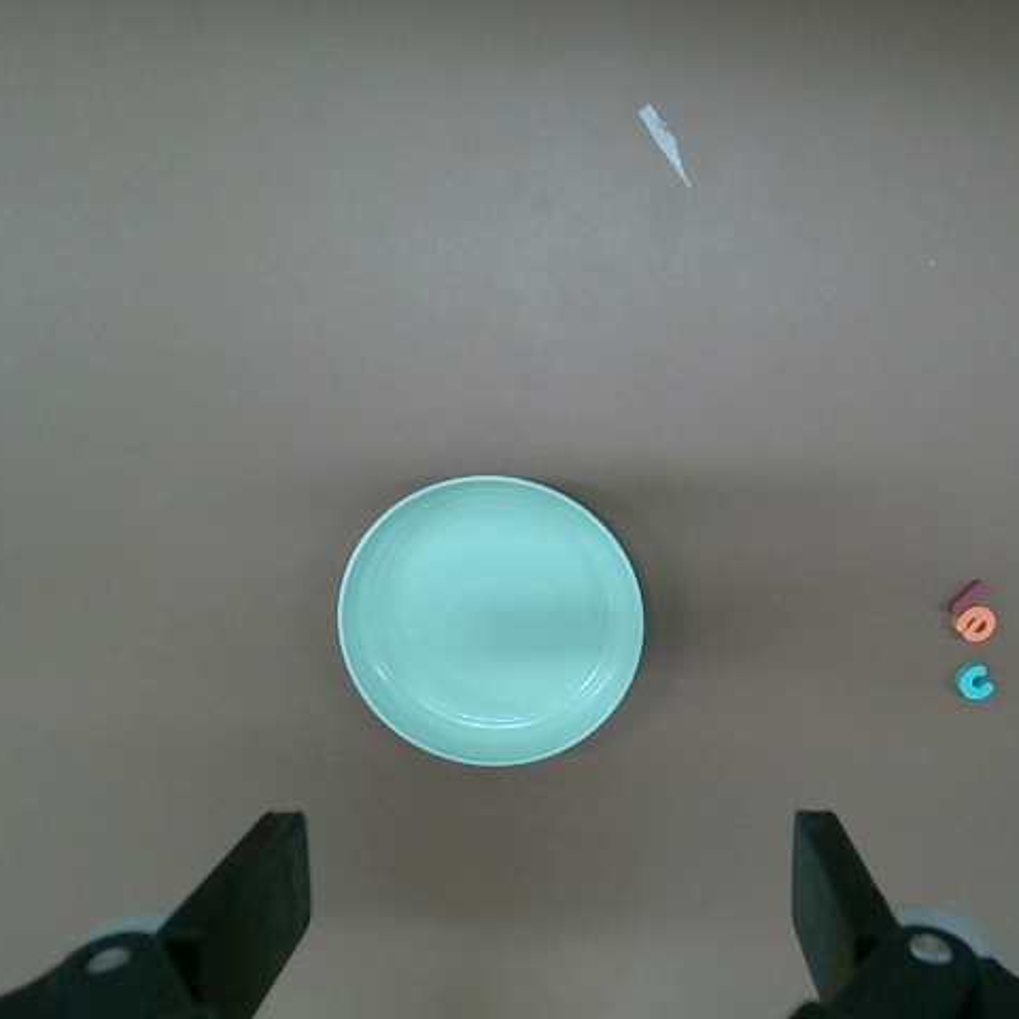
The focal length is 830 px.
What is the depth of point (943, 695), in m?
0.573
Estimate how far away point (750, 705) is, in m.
0.572
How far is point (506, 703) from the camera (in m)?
0.561
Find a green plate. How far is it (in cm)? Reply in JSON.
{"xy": [493, 625], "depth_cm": 55.2}
